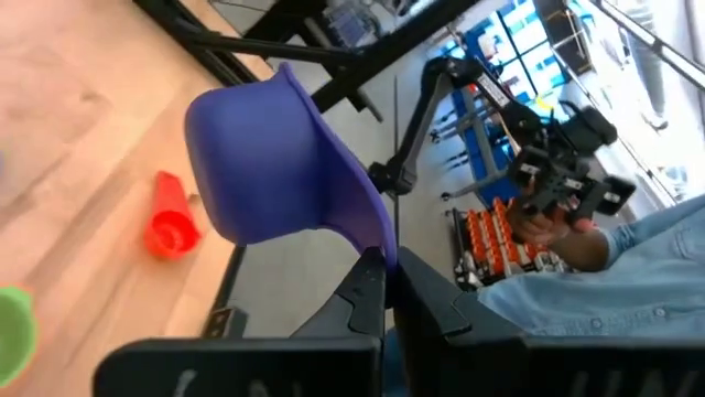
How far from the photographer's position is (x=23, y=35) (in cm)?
40.6

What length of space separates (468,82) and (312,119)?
0.685 metres

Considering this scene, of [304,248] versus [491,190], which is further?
[491,190]

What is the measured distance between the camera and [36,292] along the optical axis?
1.060 feet

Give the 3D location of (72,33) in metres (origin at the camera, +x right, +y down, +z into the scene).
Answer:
(-0.364, -0.216, 0.453)

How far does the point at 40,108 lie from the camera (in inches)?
15.29

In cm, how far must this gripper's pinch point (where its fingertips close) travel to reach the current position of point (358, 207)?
2.0

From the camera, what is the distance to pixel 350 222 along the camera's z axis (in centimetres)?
12.1

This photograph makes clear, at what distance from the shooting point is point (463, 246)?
11.177 feet

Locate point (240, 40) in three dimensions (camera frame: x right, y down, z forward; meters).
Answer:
(-0.194, -0.274, 0.601)

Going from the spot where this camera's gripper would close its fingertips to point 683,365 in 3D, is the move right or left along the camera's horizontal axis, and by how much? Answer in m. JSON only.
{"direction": "right", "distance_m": 0.023}

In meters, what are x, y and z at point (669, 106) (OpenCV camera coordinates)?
(3.285, -1.000, 3.695)

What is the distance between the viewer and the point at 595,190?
55.9cm

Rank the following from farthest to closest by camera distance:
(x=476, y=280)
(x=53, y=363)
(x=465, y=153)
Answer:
1. (x=465, y=153)
2. (x=476, y=280)
3. (x=53, y=363)

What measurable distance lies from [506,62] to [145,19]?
193.73 inches

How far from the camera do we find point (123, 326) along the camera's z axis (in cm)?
36.8

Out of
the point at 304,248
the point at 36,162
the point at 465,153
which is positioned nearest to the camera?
the point at 36,162

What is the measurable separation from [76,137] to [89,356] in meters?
0.243

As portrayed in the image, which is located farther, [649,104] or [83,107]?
[649,104]

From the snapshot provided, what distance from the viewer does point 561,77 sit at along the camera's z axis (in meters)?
4.475

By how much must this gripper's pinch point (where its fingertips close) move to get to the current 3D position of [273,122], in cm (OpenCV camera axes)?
(-3.7, -4.5, 0.7)

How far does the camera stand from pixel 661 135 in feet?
12.754

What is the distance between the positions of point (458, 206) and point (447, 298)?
3.903 metres

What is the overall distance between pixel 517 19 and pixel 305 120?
532.8 centimetres

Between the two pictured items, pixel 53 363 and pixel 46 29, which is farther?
pixel 46 29

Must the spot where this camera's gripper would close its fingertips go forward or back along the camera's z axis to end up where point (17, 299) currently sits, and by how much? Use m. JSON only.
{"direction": "forward", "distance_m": 0.161}

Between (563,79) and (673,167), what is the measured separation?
1.564 m
